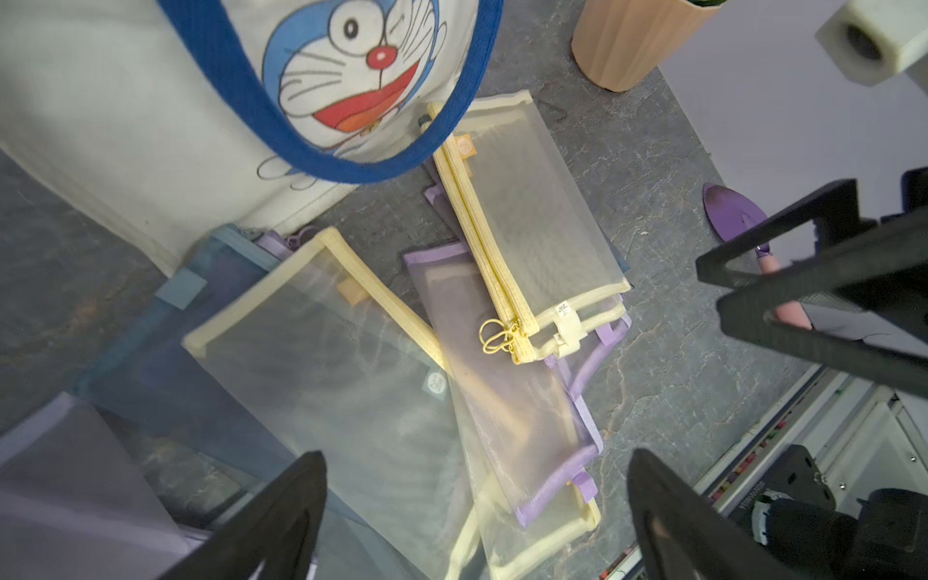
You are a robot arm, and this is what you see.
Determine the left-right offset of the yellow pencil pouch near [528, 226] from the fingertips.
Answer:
right 58 mm
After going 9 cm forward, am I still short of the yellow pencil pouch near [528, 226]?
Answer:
yep
